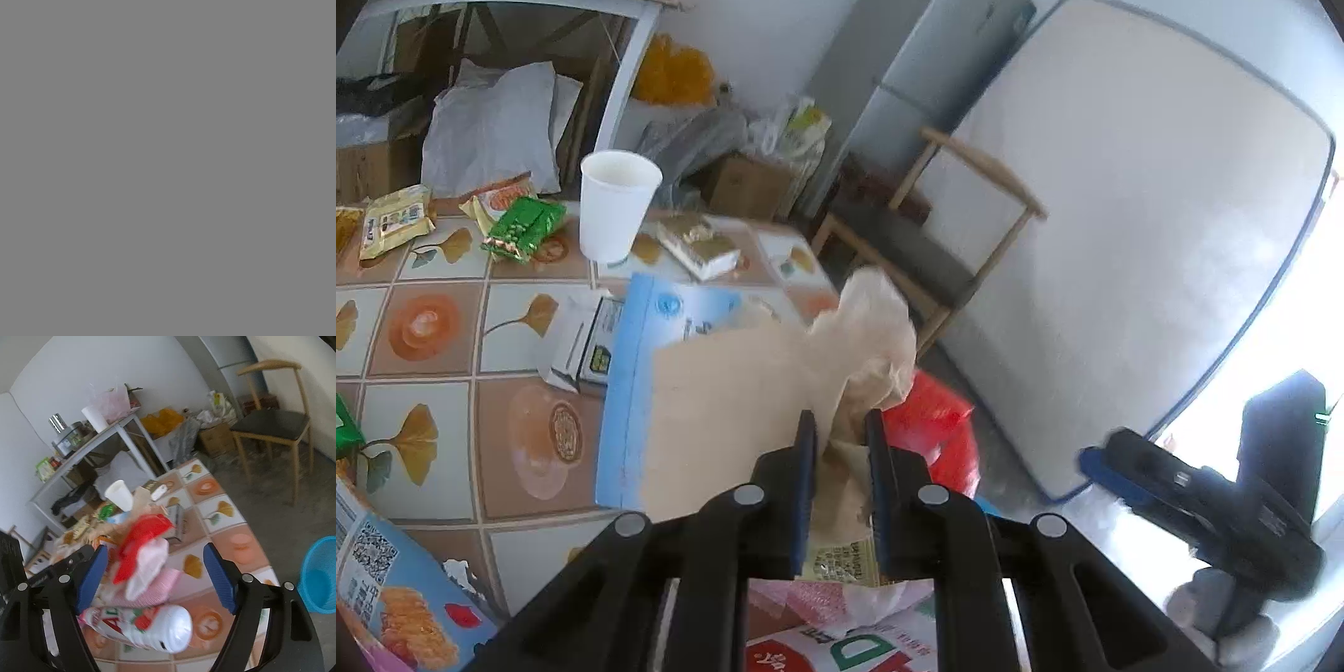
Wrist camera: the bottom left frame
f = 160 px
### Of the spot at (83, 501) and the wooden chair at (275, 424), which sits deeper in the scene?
the spot at (83, 501)

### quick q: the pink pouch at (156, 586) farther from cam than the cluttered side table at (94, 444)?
no

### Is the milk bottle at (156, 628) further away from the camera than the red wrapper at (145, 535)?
no

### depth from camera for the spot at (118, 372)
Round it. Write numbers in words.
one hundred forty-eight centimetres

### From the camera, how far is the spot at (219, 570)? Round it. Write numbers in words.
eight centimetres

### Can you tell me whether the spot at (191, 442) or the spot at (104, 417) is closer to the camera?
the spot at (104, 417)

